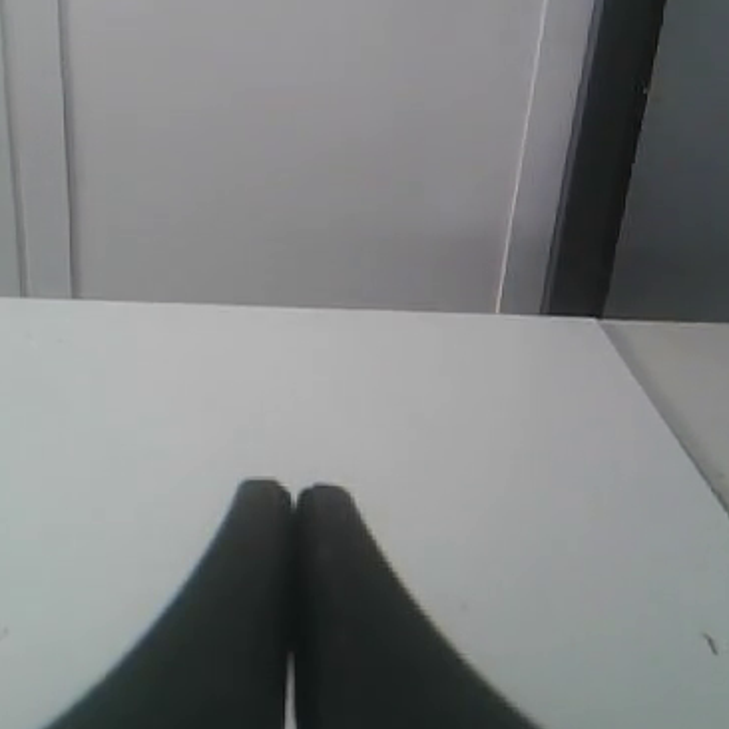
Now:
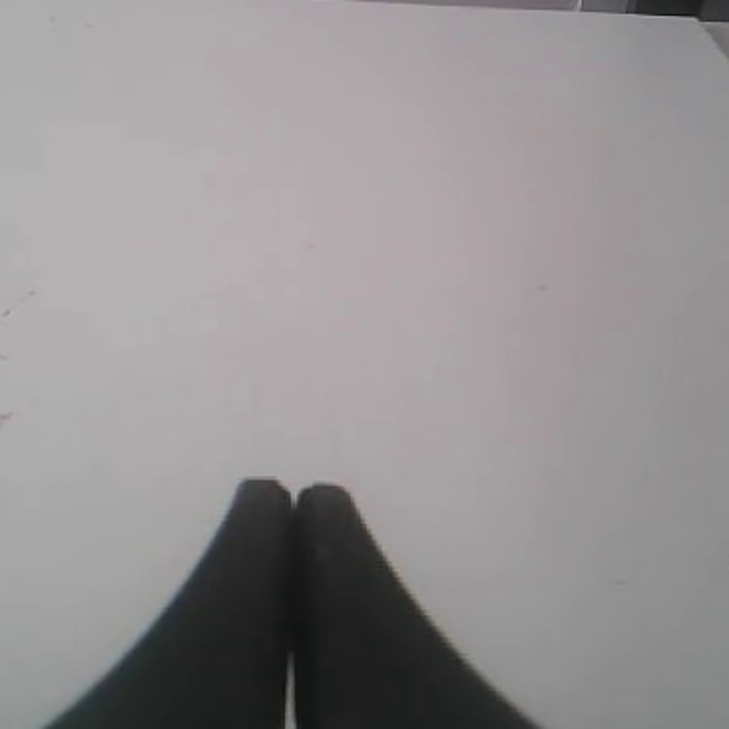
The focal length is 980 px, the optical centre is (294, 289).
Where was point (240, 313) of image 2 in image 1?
hidden
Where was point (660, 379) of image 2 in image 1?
[570, 700]
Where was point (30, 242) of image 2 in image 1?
[8, 575]
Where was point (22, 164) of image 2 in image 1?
[1, 491]
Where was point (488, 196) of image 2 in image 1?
[418, 509]
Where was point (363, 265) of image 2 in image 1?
hidden
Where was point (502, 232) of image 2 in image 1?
[431, 547]
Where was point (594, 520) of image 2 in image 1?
out of view
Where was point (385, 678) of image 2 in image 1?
on the gripper
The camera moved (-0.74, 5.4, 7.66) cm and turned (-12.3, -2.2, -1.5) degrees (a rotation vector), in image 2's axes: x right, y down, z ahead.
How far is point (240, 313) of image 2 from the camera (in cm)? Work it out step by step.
Same point in image 1: hidden, so can't triangulate
Depth ≈ 42.0 cm
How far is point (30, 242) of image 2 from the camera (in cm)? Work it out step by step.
Same point in image 1: (8, 575)
Lens distortion: small
Without the rotation = (8, 575) rotated by (12.3, 2.2, 1.5) degrees = (54, 349)
Parallax in y = 349 − 242 = 107 px
Pixels from centre = 349 − 289 = 60 px
Depth = (focal length × move down − pixels from centre × move ahead) / parallax = (980 × 5.4 − 60 × 7.66) / 107 = (5292 − 459.6) / 107 = 4832.4 / 107 = 45.2 cm
